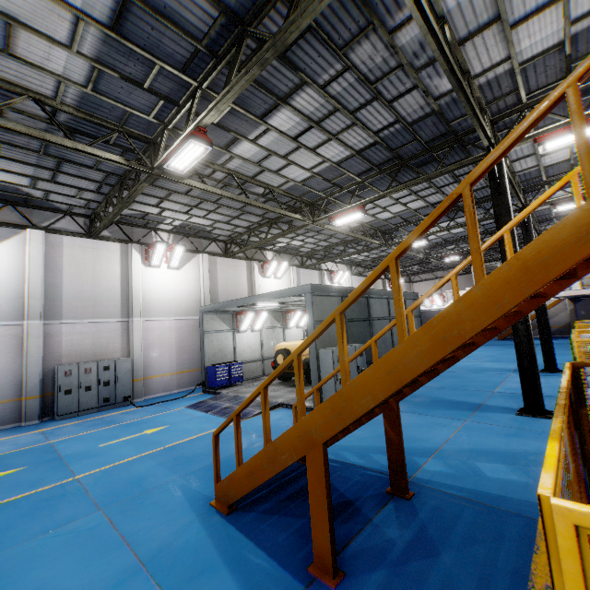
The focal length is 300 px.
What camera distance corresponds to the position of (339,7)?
5809 millimetres

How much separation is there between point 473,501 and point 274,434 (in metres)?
5.15

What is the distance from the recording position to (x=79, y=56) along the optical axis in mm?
6316

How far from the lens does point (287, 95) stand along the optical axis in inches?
308

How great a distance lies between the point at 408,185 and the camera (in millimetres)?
11289

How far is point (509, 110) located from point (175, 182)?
423 inches

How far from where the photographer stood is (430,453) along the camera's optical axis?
260 inches

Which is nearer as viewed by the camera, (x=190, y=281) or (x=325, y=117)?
(x=325, y=117)

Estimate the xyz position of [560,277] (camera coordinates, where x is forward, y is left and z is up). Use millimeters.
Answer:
(3490, -3147, 202)

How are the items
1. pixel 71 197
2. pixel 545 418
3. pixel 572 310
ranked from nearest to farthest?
1. pixel 545 418
2. pixel 71 197
3. pixel 572 310

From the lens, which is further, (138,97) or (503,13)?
(138,97)

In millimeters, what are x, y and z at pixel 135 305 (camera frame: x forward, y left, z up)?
(15023, 8146, -540)

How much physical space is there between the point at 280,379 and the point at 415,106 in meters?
12.8

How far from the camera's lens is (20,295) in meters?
12.1

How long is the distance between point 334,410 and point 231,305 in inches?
429

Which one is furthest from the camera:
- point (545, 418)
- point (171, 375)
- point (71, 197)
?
point (171, 375)

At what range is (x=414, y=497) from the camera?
5.01m

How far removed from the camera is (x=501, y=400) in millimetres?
10117

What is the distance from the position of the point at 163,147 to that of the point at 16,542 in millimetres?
9327

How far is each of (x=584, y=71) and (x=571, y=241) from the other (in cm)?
123

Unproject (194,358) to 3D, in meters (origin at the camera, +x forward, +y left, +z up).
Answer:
(17.16, 5.87, -3.67)

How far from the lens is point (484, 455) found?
628 cm
